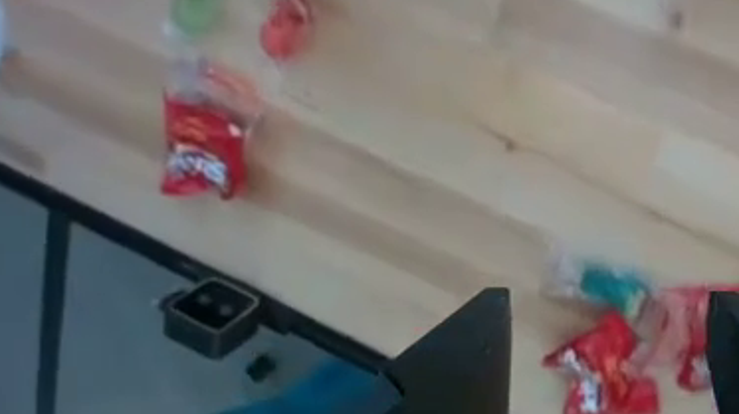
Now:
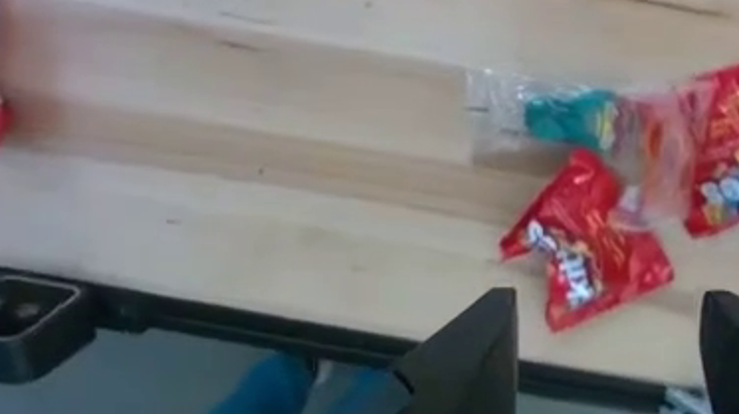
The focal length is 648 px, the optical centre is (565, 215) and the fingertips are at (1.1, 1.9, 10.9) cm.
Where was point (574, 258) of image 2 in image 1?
[591, 381]
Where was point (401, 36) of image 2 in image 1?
[512, 204]
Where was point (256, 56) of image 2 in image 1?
[411, 187]
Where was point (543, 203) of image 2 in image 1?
[580, 339]
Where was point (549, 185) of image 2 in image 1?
[587, 330]
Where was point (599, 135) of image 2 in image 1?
[628, 307]
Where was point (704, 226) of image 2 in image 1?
[688, 383]
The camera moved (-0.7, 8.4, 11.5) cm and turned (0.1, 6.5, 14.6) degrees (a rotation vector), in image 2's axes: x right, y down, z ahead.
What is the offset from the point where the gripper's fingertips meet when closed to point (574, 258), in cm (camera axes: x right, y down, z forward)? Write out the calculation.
In image 1: (591, 381)
Lens distortion: small
Corrected for the turn = (591, 381) rotated by (-0.1, -6.5, -14.6) degrees = (559, 379)
Shift in y = 379 − 258 = 121 px
Pixels from centre = 379 − 215 = 164 px
Depth = (focal length × move down − pixels from centre × move ahead) / shift = (648 × 8.4 − 164 × 11.5) / 121 = (5443.2 − 1886) / 121 = 3557.2 / 121 = 29.4 cm
Right of the camera = (x − centre x) × depth / focal length = (574 − 565) × 29.4 / 648 = 0.4 cm
Down from the camera = (y − centre y) × depth / focal length = (258 − 215) × 29.4 / 648 = 2.0 cm
From the fingertips = (right, down, depth) − fingertips = (0.4, 2.0, 29.4) − (1.1, 1.9, 10.9) = (-0.7, 0.1, 18.5) cm
Is that point where the fingertips would close? no
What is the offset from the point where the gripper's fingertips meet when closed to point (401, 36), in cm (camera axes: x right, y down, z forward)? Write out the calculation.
In image 1: (512, 204)
Lens distortion: small
Corrected for the turn = (512, 204) rotated by (-0.1, -6.5, -14.6) degrees = (437, 228)
Shift in y = 228 − 36 = 192 px
Pixels from centre = 228 − 215 = 13 px
Depth = (focal length × move down − pixels from centre × move ahead) / shift = (648 × 8.4 − 13 × 11.5) / 192 = (5443.2 − 149.5) / 192 = 5293.7 / 192 = 27.6 cm
Right of the camera = (x − centre x) × depth / focal length = (401 − 565) × 27.6 / 648 = -7.0 cm
Down from the camera = (y − centre y) × depth / focal length = (36 − 215) × 27.6 / 648 = -7.6 cm
From the fingertips = (right, down, depth) − fingertips = (-7.0, -7.6, 27.6) − (1.1, 1.9, 10.9) = (-8.1, -9.5, 16.7) cm
Is that point where the fingertips would close? no
